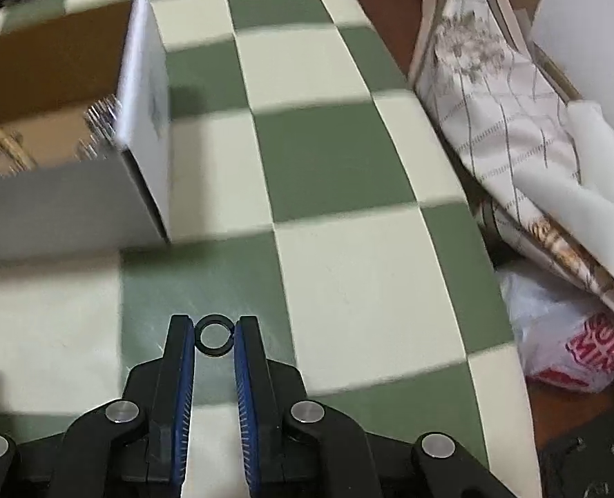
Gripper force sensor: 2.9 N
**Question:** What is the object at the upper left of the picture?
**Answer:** An open box

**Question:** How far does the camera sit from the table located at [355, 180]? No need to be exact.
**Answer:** About 224 mm

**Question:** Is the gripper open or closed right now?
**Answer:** The gripper is partly open, with a small gap between its fingers.

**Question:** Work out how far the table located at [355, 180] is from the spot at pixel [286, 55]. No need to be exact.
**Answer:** About 113 mm

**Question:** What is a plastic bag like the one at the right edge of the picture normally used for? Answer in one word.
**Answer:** Carrying

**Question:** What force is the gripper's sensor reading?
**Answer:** 2.9 N

